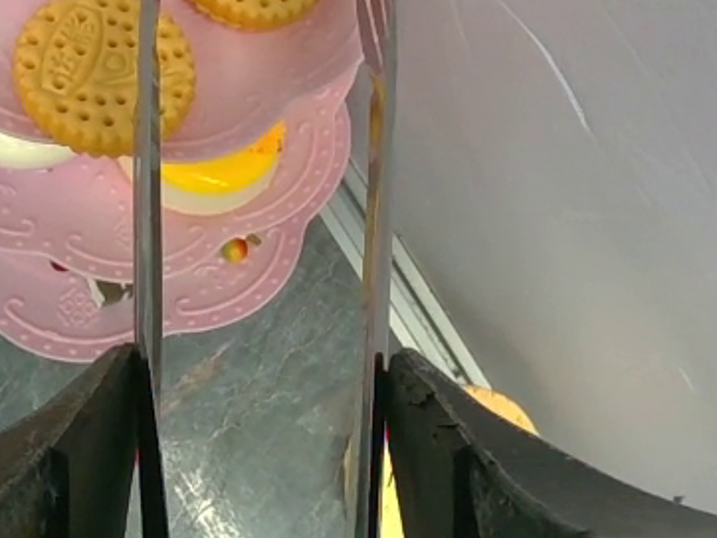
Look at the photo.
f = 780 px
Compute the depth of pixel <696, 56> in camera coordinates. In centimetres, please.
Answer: Approximately 25.8 cm
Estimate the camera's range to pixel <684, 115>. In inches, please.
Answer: Approximately 10.8 in
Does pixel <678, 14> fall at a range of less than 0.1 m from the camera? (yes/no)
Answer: No
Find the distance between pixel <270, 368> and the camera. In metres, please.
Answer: Approximately 0.426 m
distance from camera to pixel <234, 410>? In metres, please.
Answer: Approximately 0.417 m
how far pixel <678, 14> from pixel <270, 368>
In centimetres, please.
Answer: Approximately 26.4 cm
